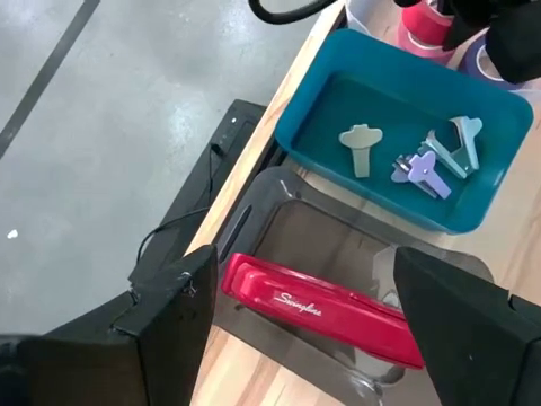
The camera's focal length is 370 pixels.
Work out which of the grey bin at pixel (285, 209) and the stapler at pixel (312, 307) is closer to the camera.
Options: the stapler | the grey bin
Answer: the stapler
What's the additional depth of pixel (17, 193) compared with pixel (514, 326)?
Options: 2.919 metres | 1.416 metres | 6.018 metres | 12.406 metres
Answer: 1.416 metres
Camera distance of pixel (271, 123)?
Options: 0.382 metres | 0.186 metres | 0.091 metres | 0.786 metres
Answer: 0.382 metres
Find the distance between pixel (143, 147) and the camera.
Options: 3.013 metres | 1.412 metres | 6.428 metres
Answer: 1.412 metres
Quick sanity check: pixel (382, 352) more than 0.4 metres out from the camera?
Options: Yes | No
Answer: No
